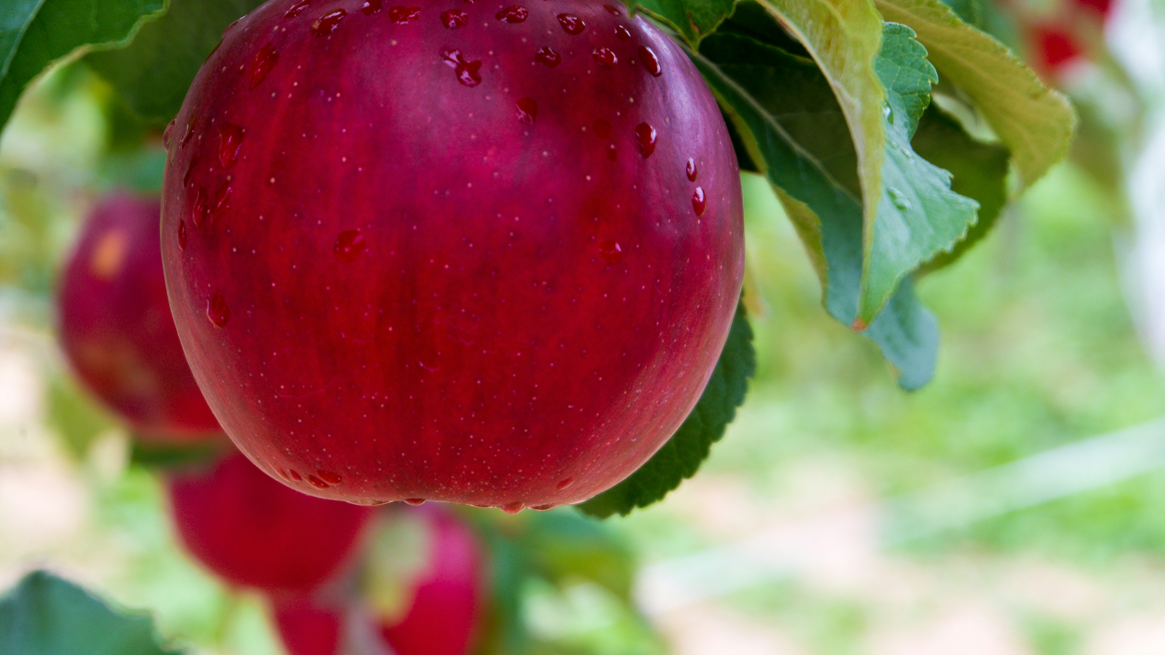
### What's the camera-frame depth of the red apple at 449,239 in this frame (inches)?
approximately 10 inches

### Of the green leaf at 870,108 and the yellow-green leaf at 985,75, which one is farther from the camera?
the yellow-green leaf

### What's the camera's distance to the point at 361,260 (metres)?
approximately 0.26 metres

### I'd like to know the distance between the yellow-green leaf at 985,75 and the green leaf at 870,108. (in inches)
approximately 2 inches

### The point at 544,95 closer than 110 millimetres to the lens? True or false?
false

